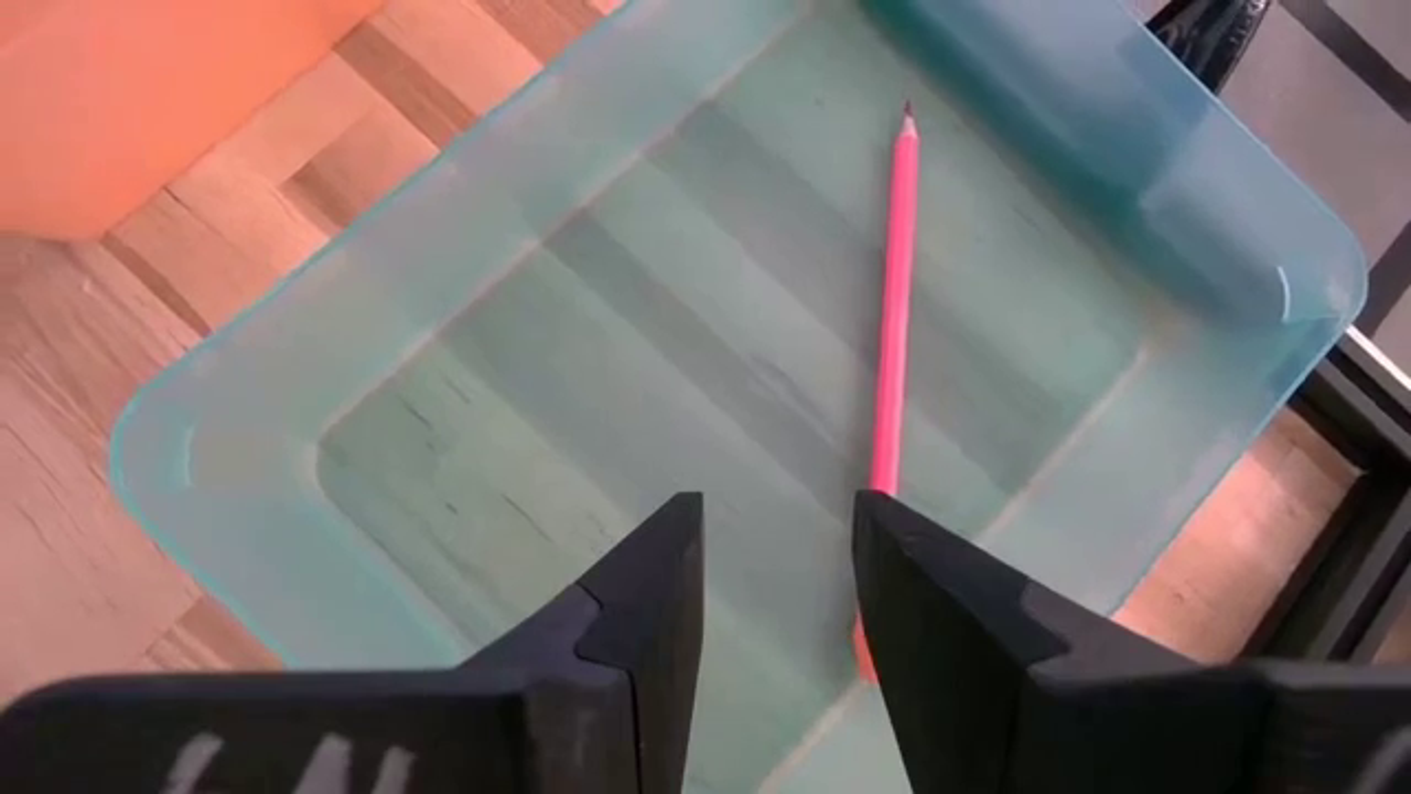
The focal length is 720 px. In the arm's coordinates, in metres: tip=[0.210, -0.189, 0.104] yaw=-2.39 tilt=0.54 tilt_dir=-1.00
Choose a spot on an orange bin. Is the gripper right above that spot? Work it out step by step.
Orange bin: pixel (135, 76)
Going straight down, the gripper lands at: (715, 519)
Gap right in the picture ~ -0.151 m
Gap up in the picture ~ 0.107 m
Picture right, in the arm's axes = (cos(yaw), sin(yaw)) = (cos(-2.39), sin(-2.39)) = (-0.731, -0.683)
Picture up, in the arm's axes = (-sin(yaw), cos(yaw)) = (0.683, -0.731)
Move = gap right * picture right + gap up * picture up = -0.151 * (-0.731, -0.683) + 0.107 * (0.683, -0.731) = (0.183, 0.025) m
Goal = tip + move = (0.210, -0.189) + (0.183, 0.025) = (0.393, -0.164) m
Length of the move = sqrt(0.183**2 + 0.025**2) = 0.185 m
Lined up (within 0.02 m)? 0.185 >= 0.02, so no
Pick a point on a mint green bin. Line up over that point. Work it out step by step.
Mint green bin: pixel (565, 345)
Going straight down, the gripper lands at: (715, 519)
Gap right in the picture ~ -0.048 m
Gap up in the picture ~ 0.053 m
Picture right, in the arm's axes = (cos(yaw), sin(yaw)) = (cos(-2.39), sin(-2.39)) = (-0.731, -0.683)
Picture up, in the arm's axes = (-sin(yaw), cos(yaw)) = (0.683, -0.731)
Move = gap right * picture right + gap up * picture up = -0.048 * (-0.731, -0.683) + 0.053 * (0.683, -0.731) = (0.071, -0.006) m
Goal = tip + move = (0.210, -0.189) + (0.071, -0.006) = (0.281, -0.195) m
Length of the move = sqrt(0.071**2 + (-0.006)**2) = 0.071 m
Lined up before moving (within 0.02 m)? 0.071 >= 0.02, so no
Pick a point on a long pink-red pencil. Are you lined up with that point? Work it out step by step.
Long pink-red pencil: pixel (885, 473)
Going straight down, the gripper lands at: (715, 519)
Gap right in the picture ~ 0.055 m
Gap up in the picture ~ 0.015 m
Picture right, in the arm's axes = (cos(yaw), sin(yaw)) = (cos(-2.39), sin(-2.39)) = (-0.731, -0.683)
Picture up, in the arm's axes = (-sin(yaw), cos(yaw)) = (0.683, -0.731)
Move = gap right * picture right + gap up * picture up = 0.055 * (-0.731, -0.683) + 0.015 * (0.683, -0.731) = (-0.030, -0.049) m
Goal = tip + move = (0.210, -0.189) + (-0.030, -0.049) = (0.180, -0.238) m
Length of the move = sqrt((-0.030)**2 + (-0.049)**2) = 0.057 m
Lined up (within 0.02 m)? 0.057 >= 0.02, so no
